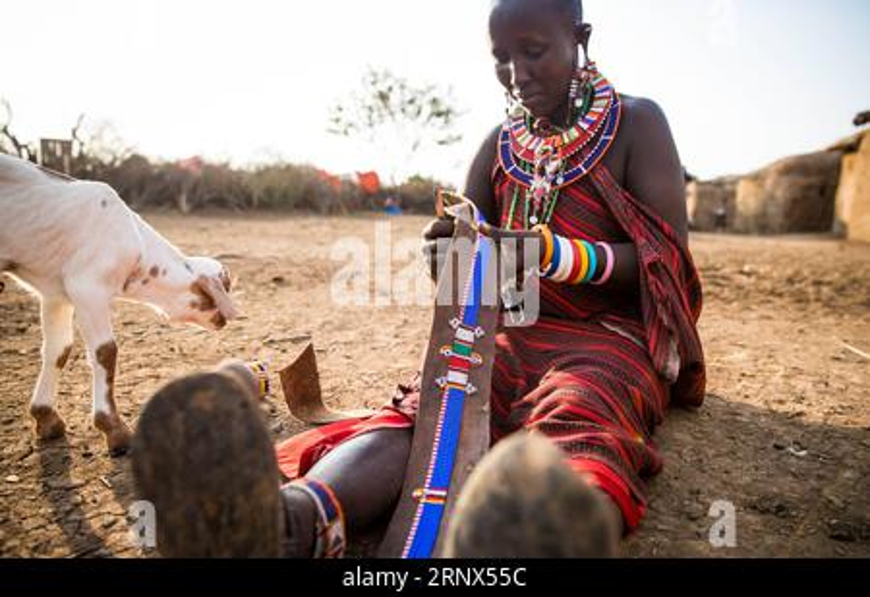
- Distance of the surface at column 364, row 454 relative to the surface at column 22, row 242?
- 668 mm
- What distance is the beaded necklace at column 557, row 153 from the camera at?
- 1180 mm
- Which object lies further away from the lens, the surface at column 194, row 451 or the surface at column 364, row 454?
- the surface at column 364, row 454
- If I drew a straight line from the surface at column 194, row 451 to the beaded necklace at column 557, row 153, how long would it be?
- 790 mm
